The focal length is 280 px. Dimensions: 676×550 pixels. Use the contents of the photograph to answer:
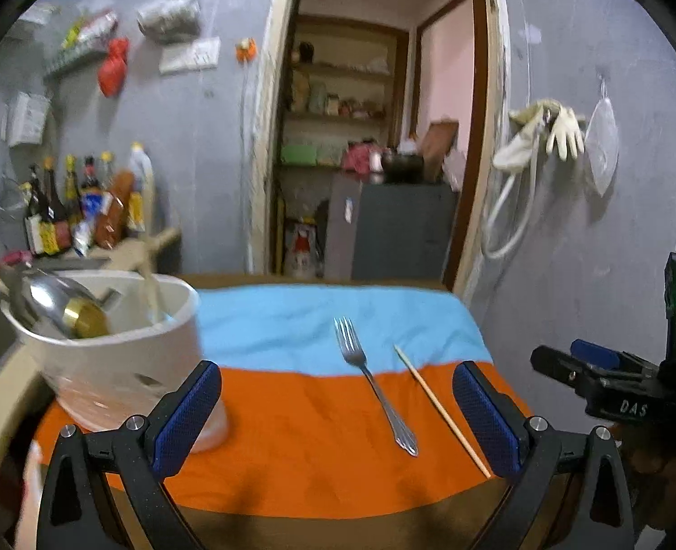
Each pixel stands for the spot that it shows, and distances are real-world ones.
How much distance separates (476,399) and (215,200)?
75.9 centimetres

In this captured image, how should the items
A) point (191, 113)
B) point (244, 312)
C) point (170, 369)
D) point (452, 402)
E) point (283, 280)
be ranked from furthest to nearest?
point (191, 113) → point (283, 280) → point (244, 312) → point (452, 402) → point (170, 369)

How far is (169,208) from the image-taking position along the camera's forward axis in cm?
66.4

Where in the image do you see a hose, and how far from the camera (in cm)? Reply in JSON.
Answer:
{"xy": [533, 177], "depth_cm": 62.1}

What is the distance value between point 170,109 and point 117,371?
0.744 meters

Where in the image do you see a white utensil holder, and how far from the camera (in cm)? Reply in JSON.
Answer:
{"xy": [121, 354], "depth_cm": 11.2}

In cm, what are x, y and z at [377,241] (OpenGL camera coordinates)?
(17.3, 14.6, -120.1)

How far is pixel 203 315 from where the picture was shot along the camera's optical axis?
31.3 cm

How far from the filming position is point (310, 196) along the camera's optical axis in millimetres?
1952

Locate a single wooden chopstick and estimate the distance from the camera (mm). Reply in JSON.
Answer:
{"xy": [442, 412], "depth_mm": 235}

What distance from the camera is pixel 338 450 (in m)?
0.192

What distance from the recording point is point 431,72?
136.0 centimetres

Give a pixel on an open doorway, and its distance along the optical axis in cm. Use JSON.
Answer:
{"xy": [369, 138], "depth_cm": 191.3}

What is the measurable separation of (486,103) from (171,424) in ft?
3.494

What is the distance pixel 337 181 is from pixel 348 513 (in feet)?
4.755

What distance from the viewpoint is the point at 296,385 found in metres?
0.254

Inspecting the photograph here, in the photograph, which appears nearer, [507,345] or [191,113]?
[191,113]

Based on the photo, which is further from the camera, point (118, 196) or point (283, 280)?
point (118, 196)

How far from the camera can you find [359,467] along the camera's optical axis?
177 mm

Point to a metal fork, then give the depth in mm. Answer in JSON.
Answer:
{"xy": [372, 386], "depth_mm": 265}

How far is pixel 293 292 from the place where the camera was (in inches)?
14.90

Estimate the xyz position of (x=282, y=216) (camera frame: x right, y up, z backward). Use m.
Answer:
(-0.357, 0.376, -1.735)
